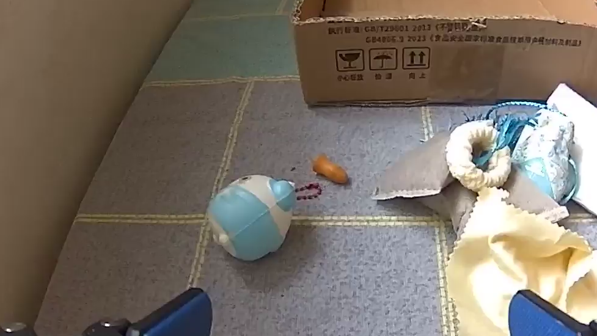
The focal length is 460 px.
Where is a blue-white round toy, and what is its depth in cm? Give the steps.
Pixel: (250, 215)
Opposite edges: (225, 251), (276, 178)
Size in the image = √((276 − 225)² + (251 − 178)²) = 89 px
True size ≈ 4.9 cm
Distance = focal length × true size ÷ size in the image = 460 × 4.9 ÷ 89 = 25.3 cm
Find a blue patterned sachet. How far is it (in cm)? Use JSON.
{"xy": [540, 150], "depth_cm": 26.4}
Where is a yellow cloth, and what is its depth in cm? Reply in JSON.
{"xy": [523, 264], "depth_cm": 22.0}
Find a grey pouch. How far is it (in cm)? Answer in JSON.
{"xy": [420, 173], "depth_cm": 25.5}
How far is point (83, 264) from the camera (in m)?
0.257
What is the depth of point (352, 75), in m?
0.327
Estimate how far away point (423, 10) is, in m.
0.434
